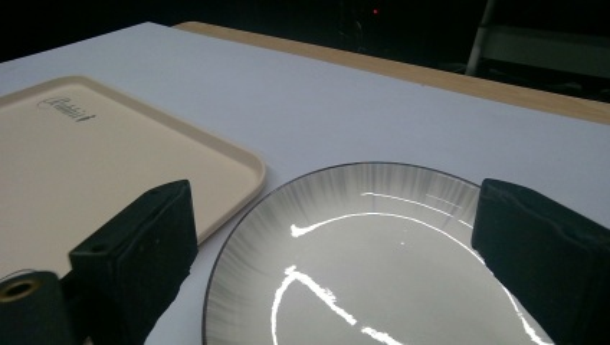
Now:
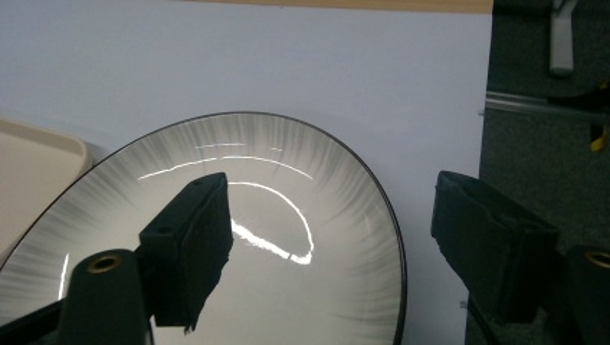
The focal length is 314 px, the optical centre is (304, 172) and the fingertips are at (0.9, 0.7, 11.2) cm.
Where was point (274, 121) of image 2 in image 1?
[453, 182]
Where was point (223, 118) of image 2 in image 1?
[403, 168]
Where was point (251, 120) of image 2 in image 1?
[429, 176]
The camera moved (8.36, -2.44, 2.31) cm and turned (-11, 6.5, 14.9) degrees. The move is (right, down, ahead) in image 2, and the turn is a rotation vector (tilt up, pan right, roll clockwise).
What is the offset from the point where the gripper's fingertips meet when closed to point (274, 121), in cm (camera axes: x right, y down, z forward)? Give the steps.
Match in image 1: (453, 182)
Lens distortion: small
With the camera's turn undone = (453, 182) rotated by (11, -6.5, -14.9) degrees = (405, 89)
Shift in x = 405 - 274 = 131 px
Pixels from centre = 405 - 304 = 101 px
Depth = (focal length * move right - pixels from centre * move ahead) / shift = (314 * 8.36 - 101 * 2.31) / 131 = (2625.04 - 233.31) / 131 = 2391.73 / 131 = 18.3 cm
Right of the camera = (x - centre x) * depth / focal length = (274 - 304) * 18.3 / 314 = -1.7 cm
Down from the camera = (y - centre y) * depth / focal length = (121 - 172) * 18.3 / 314 = -3.0 cm
From the fingertips = (right, down, depth) - fingertips = (-1.7, -3.0, 18.3) - (0.9, 0.7, 11.2) = (-2.6, -3.7, 7.1) cm
Between the fingers? no
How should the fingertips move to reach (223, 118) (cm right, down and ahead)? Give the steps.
Match in image 1: (403, 168)
Lens distortion: small
With the camera's turn undone = (403, 168) rotated by (11, -6.5, -14.9) degrees = (355, 87)
Shift in x = 355 - 223 = 132 px
Pixels from centre = 355 - 304 = 51 px
Depth = (focal length * move right - pixels from centre * move ahead) / shift = (314 * 8.36 - 51 * 2.31) / 132 = (2625.04 - 117.81) / 132 = 2507.23 / 132 = 19.0 cm
Right of the camera = (x - centre x) * depth / focal length = (223 - 304) * 19.0 / 314 = -4.9 cm
Down from the camera = (y - centre y) * depth / focal length = (118 - 172) * 19.0 / 314 = -3.3 cm
From the fingertips = (right, down, depth) - fingertips = (-4.9, -3.3, 19.0) - (0.9, 0.7, 11.2) = (-5.8, -4.0, 7.8) cm
Between the fingers? no
